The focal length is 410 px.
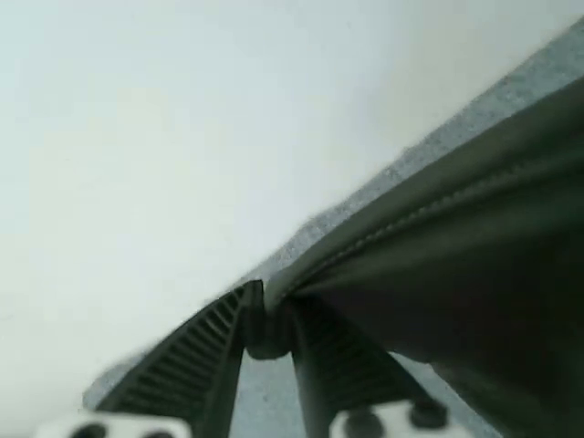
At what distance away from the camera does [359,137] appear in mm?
364

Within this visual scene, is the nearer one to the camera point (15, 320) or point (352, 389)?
point (352, 389)

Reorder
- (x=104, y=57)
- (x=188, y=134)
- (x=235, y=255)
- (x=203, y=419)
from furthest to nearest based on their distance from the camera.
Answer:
(x=235, y=255) → (x=188, y=134) → (x=104, y=57) → (x=203, y=419)

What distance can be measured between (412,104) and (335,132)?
69 mm

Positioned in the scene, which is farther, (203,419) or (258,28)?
(258,28)

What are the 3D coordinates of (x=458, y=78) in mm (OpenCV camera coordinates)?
(137, -116, 339)

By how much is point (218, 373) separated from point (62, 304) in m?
0.412

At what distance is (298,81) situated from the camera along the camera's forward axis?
320 millimetres

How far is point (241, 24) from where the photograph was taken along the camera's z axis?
28.7 cm

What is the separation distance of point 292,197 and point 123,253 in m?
0.174

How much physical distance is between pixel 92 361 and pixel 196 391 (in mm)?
498

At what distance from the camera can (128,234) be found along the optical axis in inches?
15.35

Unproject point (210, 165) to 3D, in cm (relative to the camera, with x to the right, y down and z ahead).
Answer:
(-7.0, -4.7, 35.6)

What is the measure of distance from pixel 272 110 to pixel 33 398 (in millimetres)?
502

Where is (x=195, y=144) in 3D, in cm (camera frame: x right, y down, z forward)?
(-7.9, -6.2, 34.1)

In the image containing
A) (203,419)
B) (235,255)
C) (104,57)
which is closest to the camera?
(203,419)

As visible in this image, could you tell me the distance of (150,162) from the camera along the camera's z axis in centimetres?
34.5

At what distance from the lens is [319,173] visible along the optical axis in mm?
383

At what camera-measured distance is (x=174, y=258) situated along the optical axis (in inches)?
16.59

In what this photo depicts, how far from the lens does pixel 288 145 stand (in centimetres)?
35.8

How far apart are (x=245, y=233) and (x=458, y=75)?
23.8 centimetres

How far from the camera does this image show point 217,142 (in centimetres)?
34.3
